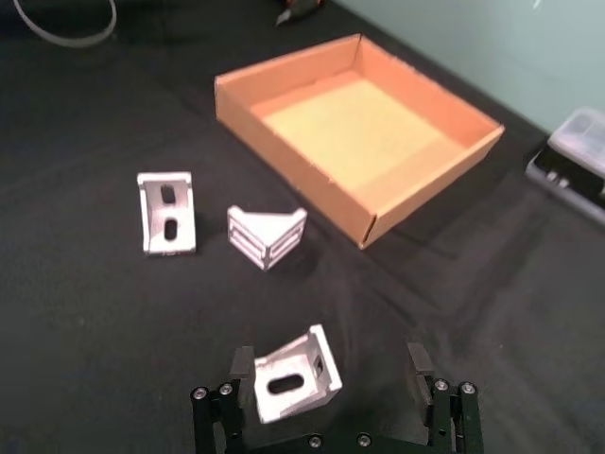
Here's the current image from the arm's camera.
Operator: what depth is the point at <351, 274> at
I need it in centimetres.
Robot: About 27.9 cm.
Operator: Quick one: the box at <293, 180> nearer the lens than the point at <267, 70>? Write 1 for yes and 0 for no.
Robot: 1
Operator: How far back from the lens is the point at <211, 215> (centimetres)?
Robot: Its depth is about 29.1 cm.
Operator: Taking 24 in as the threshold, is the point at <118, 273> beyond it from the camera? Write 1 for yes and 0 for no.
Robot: 0
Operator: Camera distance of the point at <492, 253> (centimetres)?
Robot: I'd say 31.5 cm.
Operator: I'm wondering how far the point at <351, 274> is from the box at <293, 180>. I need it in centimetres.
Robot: Approximately 9.6 cm.
